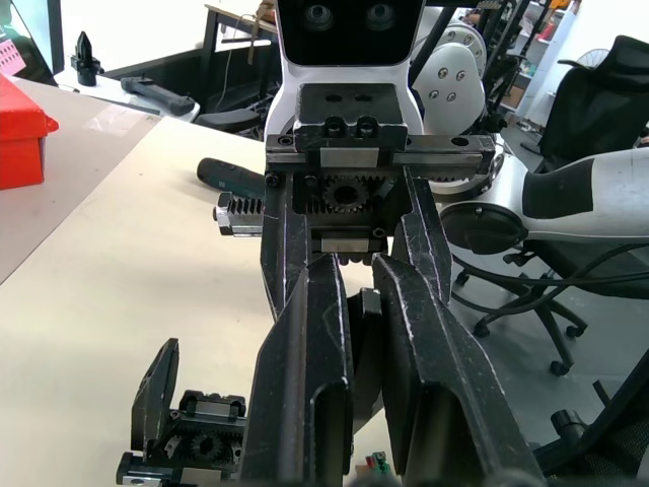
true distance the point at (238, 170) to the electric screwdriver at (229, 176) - 14 mm
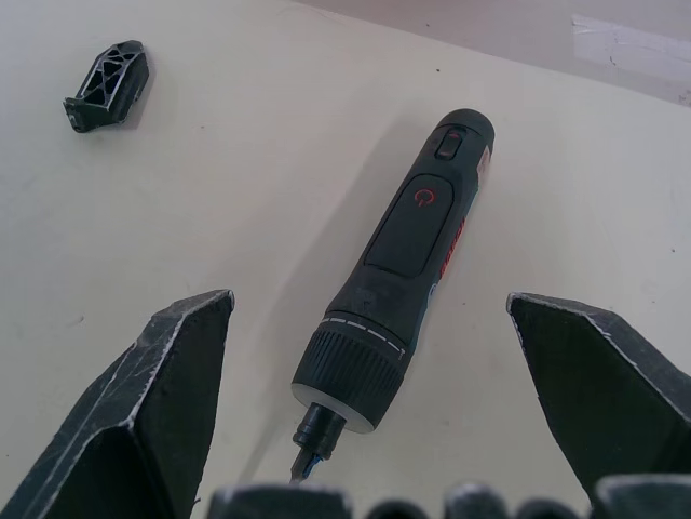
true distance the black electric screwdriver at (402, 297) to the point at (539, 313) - 61 mm
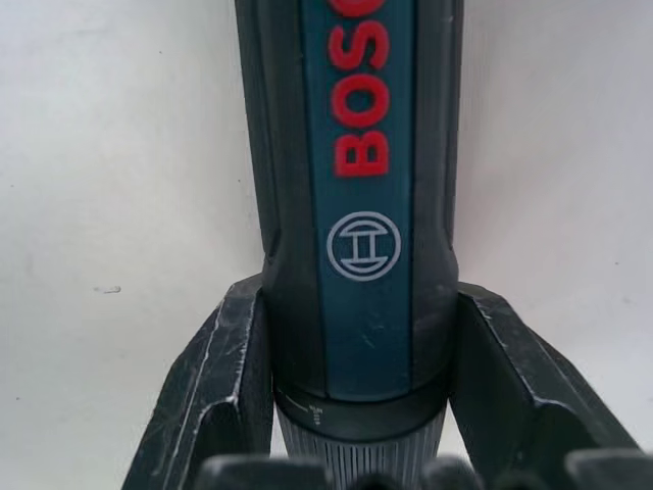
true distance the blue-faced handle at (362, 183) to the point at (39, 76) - 65 mm
